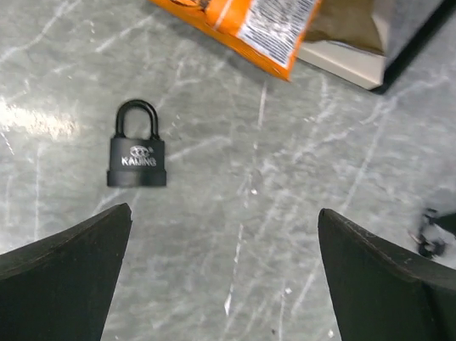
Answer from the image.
From the tips of the fingers, how far forward along the approach axis is the black padlock? Answer: 13.3 centimetres
Is the black padlock leftward or rightward of the gripper? Answer: left
